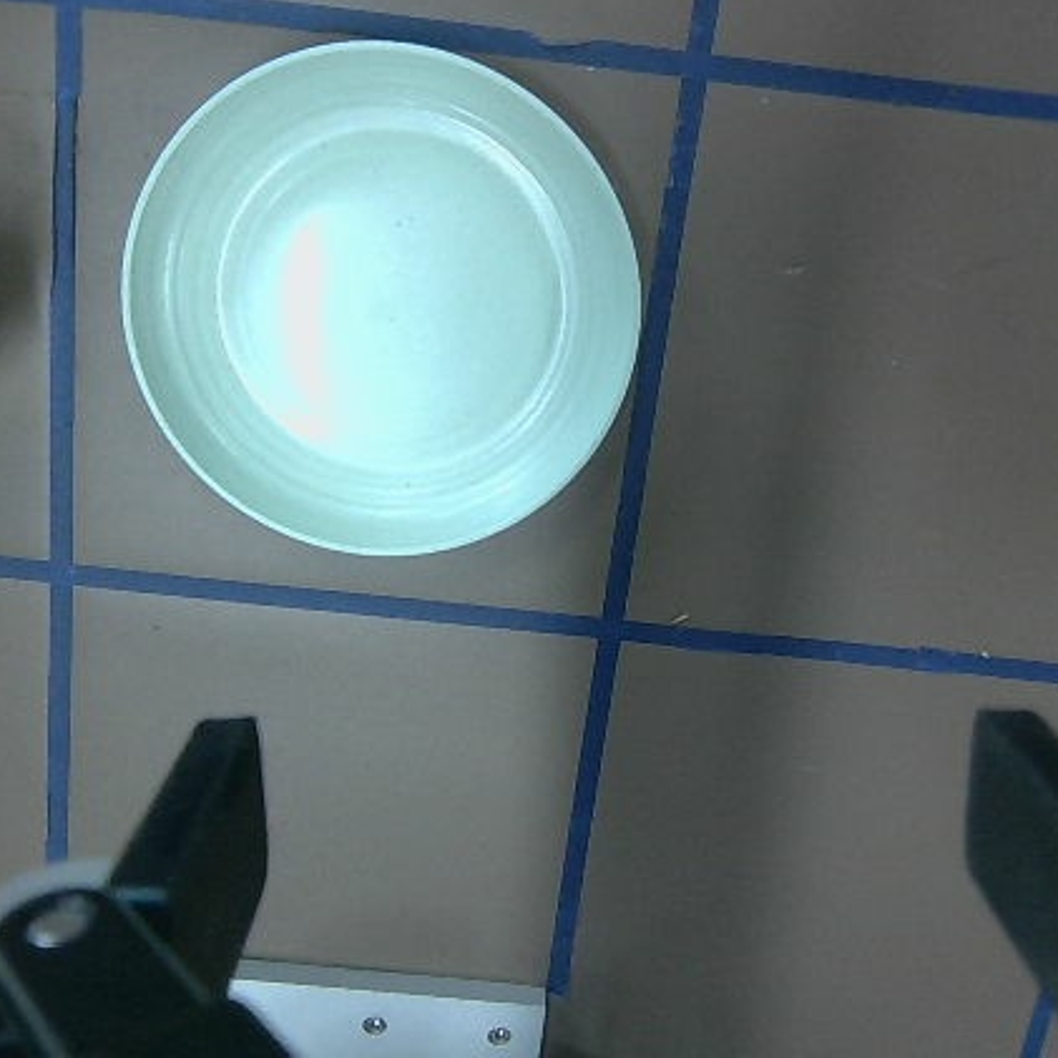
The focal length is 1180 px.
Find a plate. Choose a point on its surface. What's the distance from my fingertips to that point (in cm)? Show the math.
Where the fingertips would meet: pixel (614, 737), depth ≈ 15.9 cm
Plate: pixel (378, 292), depth ≈ 46.2 cm
Forward = object depth - fingertip depth = 46.2 - 15.9 = 30.3 cm
Right of the fingertips ≈ -7.1 cm
Down from the fingertips ≈ -10.1 cm
Distance = √(forward² + right² + down²) = √(30.3² + (-7.1)² + (-10.1)²) = 32.7 cm
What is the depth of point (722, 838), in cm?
54.5
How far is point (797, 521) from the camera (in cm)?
50.1
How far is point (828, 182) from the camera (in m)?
0.459
